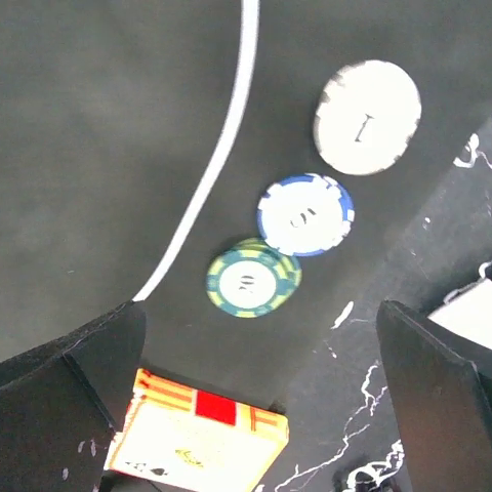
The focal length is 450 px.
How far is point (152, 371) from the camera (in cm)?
26.1
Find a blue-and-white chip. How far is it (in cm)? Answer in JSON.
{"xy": [305, 212], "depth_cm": 20.4}
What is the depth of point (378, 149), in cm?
19.1
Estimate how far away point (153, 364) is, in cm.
25.8
